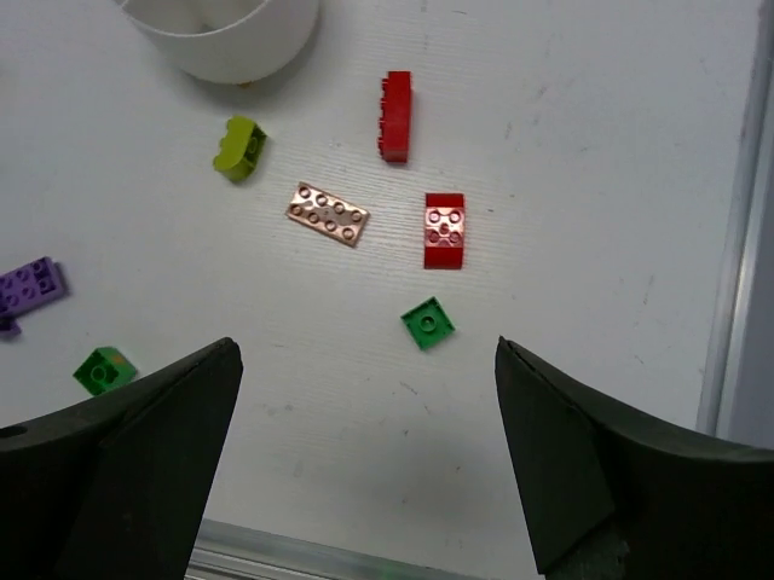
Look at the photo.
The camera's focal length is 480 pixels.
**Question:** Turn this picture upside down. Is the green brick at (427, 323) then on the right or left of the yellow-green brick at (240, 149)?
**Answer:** left

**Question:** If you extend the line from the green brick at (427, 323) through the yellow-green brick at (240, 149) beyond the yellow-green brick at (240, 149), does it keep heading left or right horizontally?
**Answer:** left

